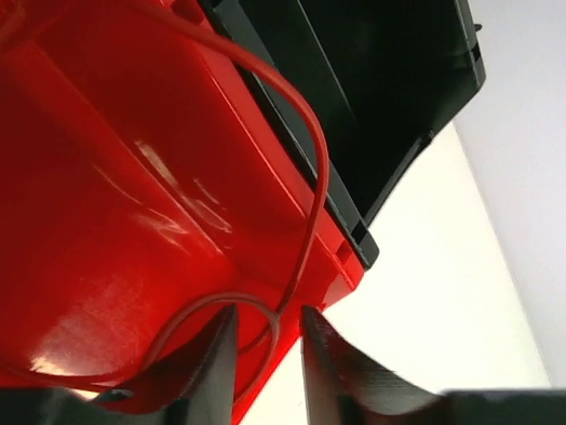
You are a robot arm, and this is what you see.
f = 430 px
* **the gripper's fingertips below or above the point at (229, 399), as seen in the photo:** above
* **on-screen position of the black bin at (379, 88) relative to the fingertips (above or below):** above
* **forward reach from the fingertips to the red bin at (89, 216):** 1.6 inches
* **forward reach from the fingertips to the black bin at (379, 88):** 6.2 inches
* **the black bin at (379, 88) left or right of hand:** right
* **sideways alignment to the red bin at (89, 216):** left by 2.8 inches
